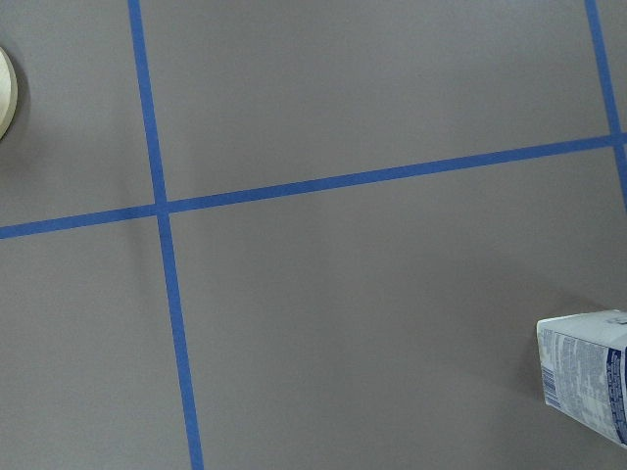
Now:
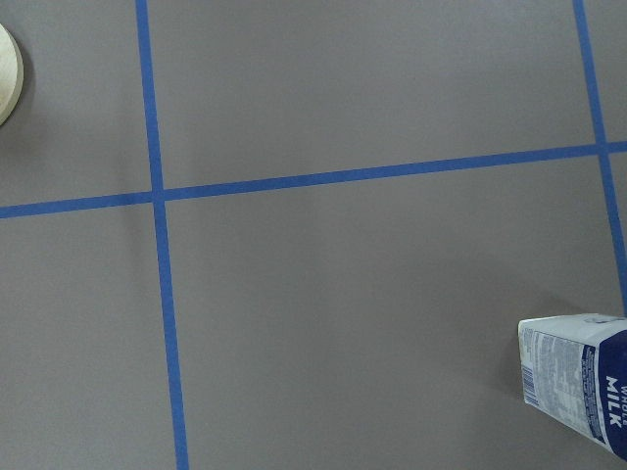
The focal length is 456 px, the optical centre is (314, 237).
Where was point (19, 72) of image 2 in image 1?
[12, 87]
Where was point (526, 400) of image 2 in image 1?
[547, 402]
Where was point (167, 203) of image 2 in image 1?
[171, 215]
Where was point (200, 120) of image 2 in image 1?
[201, 129]
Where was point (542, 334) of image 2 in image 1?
[562, 335]
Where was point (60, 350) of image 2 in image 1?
[70, 369]
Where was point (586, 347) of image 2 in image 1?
[611, 350]
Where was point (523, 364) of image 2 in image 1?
[543, 365]
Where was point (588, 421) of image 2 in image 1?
[615, 426]
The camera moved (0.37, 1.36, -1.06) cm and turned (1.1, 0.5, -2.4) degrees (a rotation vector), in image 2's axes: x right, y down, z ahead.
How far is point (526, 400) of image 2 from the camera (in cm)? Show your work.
In image 1: (547, 402)
Lens distortion: small
Without the rotation = (547, 402) rotated by (-1.1, -0.5, 2.4) degrees = (536, 421)
Disparity in y = 421 - 400 = 21 px
Pixels from centre = 421 - 237 = 184 px
Depth = (focal length * move down - pixels from centre * move ahead) / disparity = (456 * 1.36 - 184 * (-1.06)) / 21 = (620.16 - (-195.04)) / 21 = 815.2 / 21 = 38.8 cm
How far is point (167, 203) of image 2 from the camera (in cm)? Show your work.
In image 1: (171, 215)
Lens distortion: small
Without the rotation = (171, 215) rotated by (-1.1, -0.5, 2.4) degrees = (168, 218)
Disparity in y = 218 - 203 = 15 px
Pixels from centre = 218 - 237 = -19 px
Depth = (focal length * move down - pixels from centre * move ahead) / disparity = (456 * 1.36 - (-19) * (-1.06)) / 15 = (620.16 - 20.14) / 15 = 600.02 / 15 = 40.0 cm
